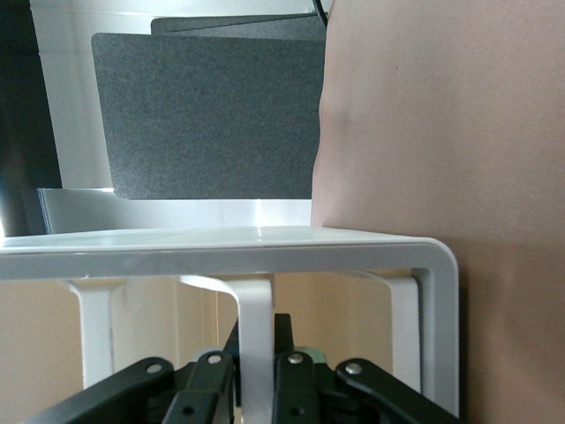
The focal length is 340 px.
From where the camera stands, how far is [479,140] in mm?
140

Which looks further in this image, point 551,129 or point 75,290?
point 75,290

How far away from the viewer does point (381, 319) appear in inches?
6.49

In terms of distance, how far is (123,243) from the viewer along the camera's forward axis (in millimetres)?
153

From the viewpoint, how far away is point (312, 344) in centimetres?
28.3

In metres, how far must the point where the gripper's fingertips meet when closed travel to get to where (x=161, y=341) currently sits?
0.077

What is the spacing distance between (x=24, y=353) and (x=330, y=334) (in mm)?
194

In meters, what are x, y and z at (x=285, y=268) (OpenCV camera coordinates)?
(0.000, 0.022, 0.140)

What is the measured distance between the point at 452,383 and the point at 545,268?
6.8cm

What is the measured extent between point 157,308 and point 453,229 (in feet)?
0.538

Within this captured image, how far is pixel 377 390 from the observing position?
100 millimetres

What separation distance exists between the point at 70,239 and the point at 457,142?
0.196m

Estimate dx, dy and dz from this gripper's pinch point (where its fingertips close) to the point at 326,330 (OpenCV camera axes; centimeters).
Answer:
(4.3, 2.8, 10.5)

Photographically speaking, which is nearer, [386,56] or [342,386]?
[342,386]

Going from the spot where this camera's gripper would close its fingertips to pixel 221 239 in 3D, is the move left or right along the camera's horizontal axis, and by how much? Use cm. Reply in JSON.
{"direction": "left", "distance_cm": 1.9}

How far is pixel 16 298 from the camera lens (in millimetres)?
176

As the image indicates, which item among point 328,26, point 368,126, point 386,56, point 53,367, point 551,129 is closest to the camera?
point 551,129

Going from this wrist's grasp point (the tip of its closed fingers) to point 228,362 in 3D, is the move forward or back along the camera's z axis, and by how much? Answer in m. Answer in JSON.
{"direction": "back", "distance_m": 0.048}

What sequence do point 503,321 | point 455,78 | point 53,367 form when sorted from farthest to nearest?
point 53,367
point 455,78
point 503,321

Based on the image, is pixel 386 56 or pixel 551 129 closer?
pixel 551 129

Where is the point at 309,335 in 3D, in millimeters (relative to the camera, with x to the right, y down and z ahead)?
(20, 99, 283)

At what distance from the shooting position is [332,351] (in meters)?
0.260

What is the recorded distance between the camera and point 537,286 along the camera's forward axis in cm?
11.1

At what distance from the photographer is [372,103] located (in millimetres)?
275

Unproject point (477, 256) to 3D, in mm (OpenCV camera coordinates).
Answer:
(80, 17, 141)

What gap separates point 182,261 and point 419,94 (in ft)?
0.513

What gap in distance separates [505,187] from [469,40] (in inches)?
2.72
